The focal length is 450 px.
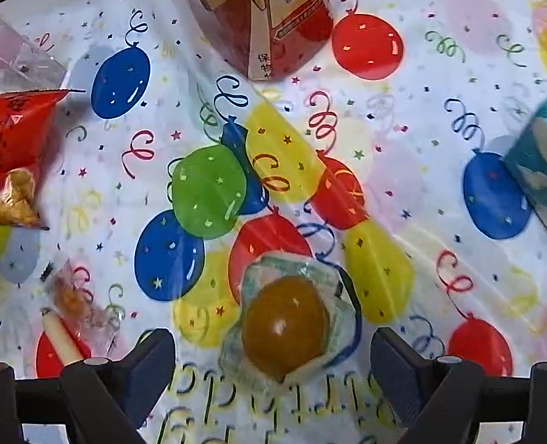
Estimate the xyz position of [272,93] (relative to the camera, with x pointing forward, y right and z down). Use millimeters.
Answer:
(247, -1, -72)

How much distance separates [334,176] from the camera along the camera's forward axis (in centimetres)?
21.3

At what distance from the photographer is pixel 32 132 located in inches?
9.35

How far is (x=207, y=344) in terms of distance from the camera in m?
0.222

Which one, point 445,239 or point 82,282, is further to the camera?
point 82,282

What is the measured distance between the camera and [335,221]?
21.2cm

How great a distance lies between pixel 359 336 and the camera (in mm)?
204

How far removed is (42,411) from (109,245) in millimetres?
175

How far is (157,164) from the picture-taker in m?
0.249

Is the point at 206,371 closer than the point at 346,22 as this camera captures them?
Yes

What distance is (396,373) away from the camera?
11.0 centimetres

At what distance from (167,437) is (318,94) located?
20.0 cm

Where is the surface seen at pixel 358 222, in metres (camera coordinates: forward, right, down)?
(0.204, 0.038, 0.000)

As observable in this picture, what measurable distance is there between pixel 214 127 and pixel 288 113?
4.1 centimetres

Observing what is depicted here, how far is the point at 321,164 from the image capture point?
21.6 centimetres

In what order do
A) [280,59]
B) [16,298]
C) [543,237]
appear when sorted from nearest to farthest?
[543,237] → [280,59] → [16,298]

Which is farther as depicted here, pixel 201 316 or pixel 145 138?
pixel 145 138

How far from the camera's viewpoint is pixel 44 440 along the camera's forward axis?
223 millimetres

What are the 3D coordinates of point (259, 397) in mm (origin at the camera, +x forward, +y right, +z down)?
(210, -7, 85)

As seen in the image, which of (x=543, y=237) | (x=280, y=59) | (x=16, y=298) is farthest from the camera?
(x=16, y=298)

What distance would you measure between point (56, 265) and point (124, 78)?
12.4 cm

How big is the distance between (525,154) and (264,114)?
0.130 meters

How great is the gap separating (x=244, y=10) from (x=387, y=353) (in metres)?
0.154
